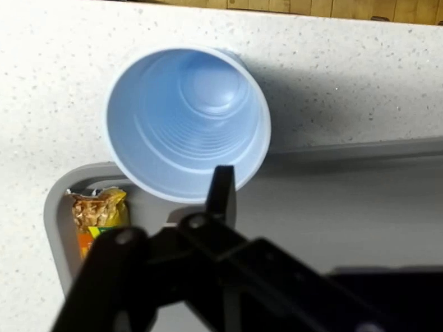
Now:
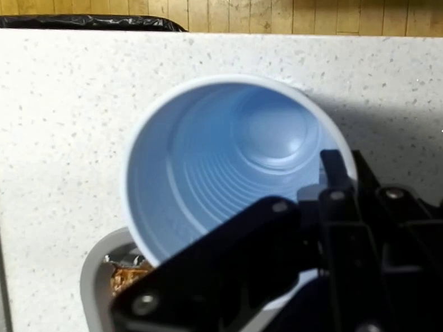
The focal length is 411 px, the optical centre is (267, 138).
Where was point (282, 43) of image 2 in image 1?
[216, 16]
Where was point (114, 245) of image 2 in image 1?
[74, 181]
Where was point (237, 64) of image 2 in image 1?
[179, 32]
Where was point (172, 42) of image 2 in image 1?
[124, 11]
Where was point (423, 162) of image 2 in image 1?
[322, 112]
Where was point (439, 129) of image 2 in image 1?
[334, 87]
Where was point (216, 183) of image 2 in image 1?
[163, 126]
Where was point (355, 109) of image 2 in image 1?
[272, 71]
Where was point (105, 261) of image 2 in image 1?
[67, 194]
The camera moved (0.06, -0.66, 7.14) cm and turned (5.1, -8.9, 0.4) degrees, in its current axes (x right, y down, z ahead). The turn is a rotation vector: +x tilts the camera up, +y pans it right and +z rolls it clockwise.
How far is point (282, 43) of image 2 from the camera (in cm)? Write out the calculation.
Same point in image 1: (216, 16)
Lens distortion: small
With the camera's turn undone = (216, 16) rotated by (-5.1, 8.9, -0.4) degrees = (280, 56)
Parallax in y = 56 - 43 = 13 px
Pixels from centre = 56 - 138 = -82 px
Depth = (focal length * move down - pixels from centre * move ahead) / parallax = (411 * (-0.66) - (-82) * 7.14) / 13 = (-271.26 - (-585.48)) / 13 = 314.22 / 13 = 24.2 cm
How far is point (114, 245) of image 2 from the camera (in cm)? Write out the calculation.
Same point in image 1: (74, 181)
Lens distortion: small
With the camera's turn undone = (74, 181) rotated by (-5.1, 8.9, -0.4) degrees = (146, 216)
Parallax in x = 146 - 114 = 32 px
Pixels from centre = 146 - 267 = -121 px
Depth = (focal length * move right - pixels from centre * move ahead) / parallax = (411 * 0.06 - (-121) * 7.14) / 32 = (24.66 - (-863.94)) / 32 = 888.6 / 32 = 27.8 cm
